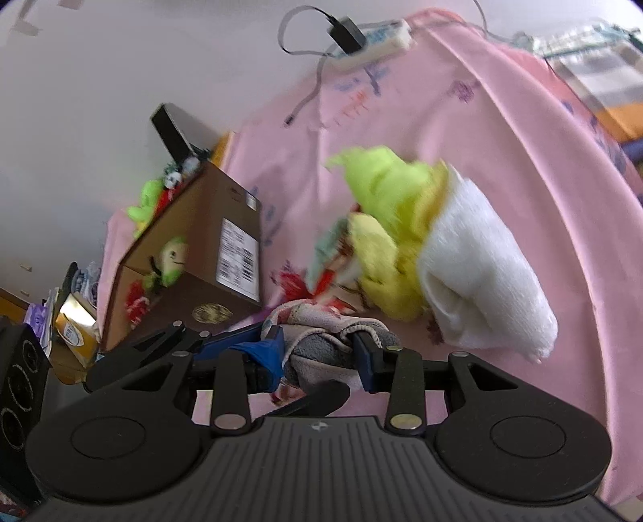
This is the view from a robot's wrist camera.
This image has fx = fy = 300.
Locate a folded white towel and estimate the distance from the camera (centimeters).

(482, 257), 16 cm

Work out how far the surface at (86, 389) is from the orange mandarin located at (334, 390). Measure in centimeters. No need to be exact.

orange mandarin not visible

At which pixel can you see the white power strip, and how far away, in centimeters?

(373, 44), 44 cm

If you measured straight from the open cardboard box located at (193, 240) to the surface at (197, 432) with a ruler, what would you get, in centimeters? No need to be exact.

29

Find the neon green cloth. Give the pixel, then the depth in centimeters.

(385, 184), 24 cm

